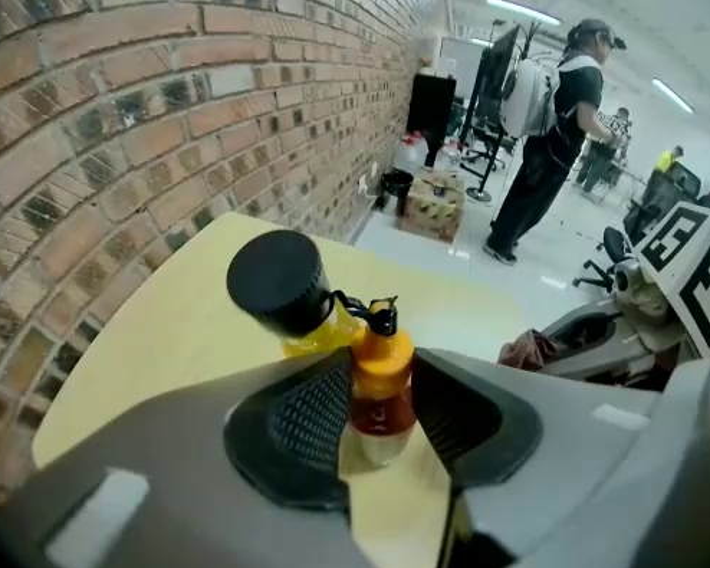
i need the depth for the spot at pixel x=394, y=171
In m, please.

1.542

Where along the depth axis is the spot at pixel x=319, y=229, counting from the camera? In m, please.

0.915

Find the distance between the spot at pixel x=243, y=222 and the camera. In m, please.

0.418

Depth of the spot at pixel x=496, y=56 from the viewer? In m, please.

1.061

Can you tell how far the spot at pixel x=549, y=354 is from the camera? In m, please.

0.135

